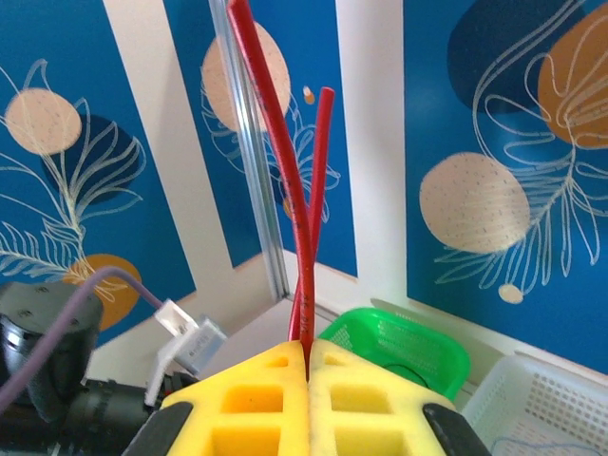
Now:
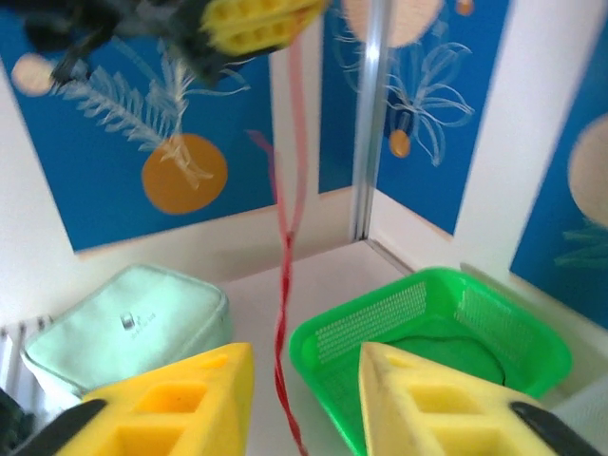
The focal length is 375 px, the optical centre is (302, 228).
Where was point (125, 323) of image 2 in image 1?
out of view
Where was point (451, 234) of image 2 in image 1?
[356, 276]
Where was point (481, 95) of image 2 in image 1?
[343, 162]
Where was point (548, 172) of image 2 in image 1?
[408, 215]
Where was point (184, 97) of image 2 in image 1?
[81, 223]
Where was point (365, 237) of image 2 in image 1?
[287, 294]
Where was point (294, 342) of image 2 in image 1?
hidden
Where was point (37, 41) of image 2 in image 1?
moved
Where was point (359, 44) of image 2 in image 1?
[234, 133]
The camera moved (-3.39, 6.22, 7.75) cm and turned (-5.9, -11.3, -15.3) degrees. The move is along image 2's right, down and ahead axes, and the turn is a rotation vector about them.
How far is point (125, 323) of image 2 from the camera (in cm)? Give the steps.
In image 1: out of view, so can't triangulate
Estimated depth ≈ 59.4 cm
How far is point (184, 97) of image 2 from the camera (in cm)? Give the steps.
In image 1: (81, 223)
Lens distortion: small
Without the rotation = (81, 223) rotated by (5.9, 11.3, 15.3) degrees = (181, 142)
Parallax in y = 142 - 97 = 45 px
Pixels from centre = 142 - 228 = -86 px
Depth = (focal length · move down - pixels from centre · move ahead) / parallax = (375 · 6.22 - (-86) · 7.75) / 45 = (2332.5 - (-666.5)) / 45 = 2999 / 45 = 66.6 cm
